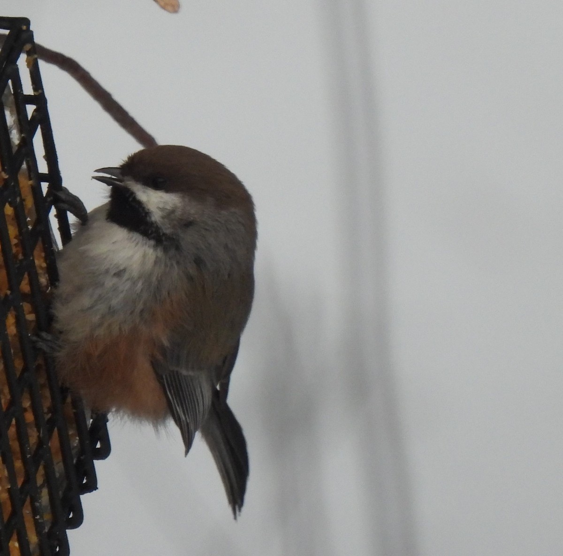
Can you tell me which is farther away, the bird at (161, 299) or point (301, 294)? point (301, 294)
Quick one: how much further out is point (312, 420) than the branch at (96, 93), in cm? No need to be exact. Don't use digits. fourteen centimetres
Of point (151, 357) and point (341, 181), which sits deeper in the scene? point (341, 181)
Measure the straight-line distance from point (301, 294) to the bird at (161, 299). Use cm. No need to be exact. Don't use digits. twelve centimetres
What's the distance between the branch at (96, 93) and point (312, 420), in cm? No need to be exact. Don't use digits. nineteen centimetres
